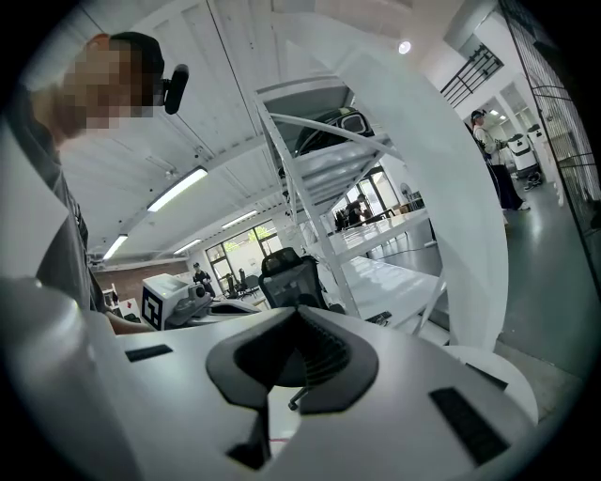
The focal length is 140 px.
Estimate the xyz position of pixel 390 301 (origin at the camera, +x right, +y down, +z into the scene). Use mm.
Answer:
(514, 368, 694)

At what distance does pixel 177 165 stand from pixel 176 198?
0.959 metres

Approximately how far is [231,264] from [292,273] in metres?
3.467

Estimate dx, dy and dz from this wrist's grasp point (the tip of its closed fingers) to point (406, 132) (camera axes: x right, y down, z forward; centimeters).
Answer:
(39.8, -43.9, 27.4)

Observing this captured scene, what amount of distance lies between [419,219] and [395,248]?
2575 mm

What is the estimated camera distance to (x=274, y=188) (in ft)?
12.344

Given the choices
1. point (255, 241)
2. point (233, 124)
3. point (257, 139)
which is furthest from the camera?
point (255, 241)

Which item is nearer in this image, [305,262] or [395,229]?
[395,229]

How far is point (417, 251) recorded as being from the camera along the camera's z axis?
1.946 metres

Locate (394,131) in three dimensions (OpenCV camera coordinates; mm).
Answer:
(373, -420, 421)

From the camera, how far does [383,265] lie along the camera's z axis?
1.205 metres

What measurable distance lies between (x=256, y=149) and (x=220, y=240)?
3.134 metres

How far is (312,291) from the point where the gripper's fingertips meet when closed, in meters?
1.043

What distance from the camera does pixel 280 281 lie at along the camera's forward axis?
113.5cm

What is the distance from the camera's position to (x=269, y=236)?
4.099 meters

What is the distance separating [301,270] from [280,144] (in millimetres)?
891

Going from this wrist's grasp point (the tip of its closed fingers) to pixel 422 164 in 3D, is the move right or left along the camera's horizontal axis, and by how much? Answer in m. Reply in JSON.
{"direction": "right", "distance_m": 0.452}

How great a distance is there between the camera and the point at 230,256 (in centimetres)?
395.7

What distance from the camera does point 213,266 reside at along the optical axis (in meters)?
3.925

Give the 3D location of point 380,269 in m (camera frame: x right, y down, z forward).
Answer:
(0.721, 0.289, 1.160)

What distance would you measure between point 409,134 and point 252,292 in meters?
4.420

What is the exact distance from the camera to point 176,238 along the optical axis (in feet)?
11.699

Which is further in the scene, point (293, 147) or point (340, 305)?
point (293, 147)

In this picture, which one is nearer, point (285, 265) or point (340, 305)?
point (340, 305)

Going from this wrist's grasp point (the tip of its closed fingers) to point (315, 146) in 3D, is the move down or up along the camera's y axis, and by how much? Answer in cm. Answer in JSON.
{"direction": "up", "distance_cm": 46.9}

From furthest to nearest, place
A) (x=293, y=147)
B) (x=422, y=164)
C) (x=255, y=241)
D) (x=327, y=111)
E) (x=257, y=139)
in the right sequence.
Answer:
(x=255, y=241)
(x=257, y=139)
(x=293, y=147)
(x=327, y=111)
(x=422, y=164)

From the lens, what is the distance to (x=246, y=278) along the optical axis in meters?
3.896
